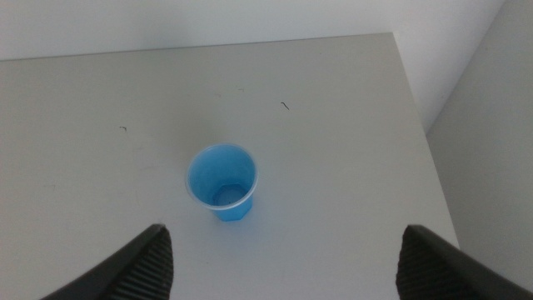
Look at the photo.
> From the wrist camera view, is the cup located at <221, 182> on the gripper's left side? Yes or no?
Yes.
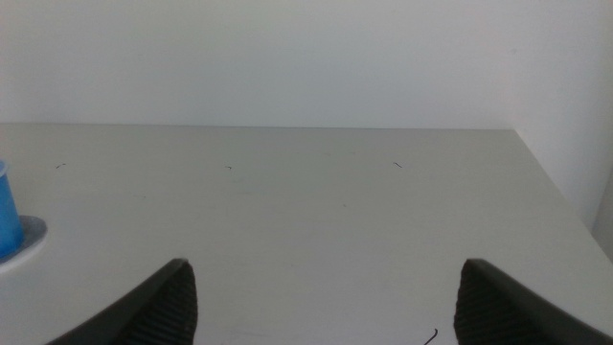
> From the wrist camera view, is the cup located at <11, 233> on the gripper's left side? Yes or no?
Yes.
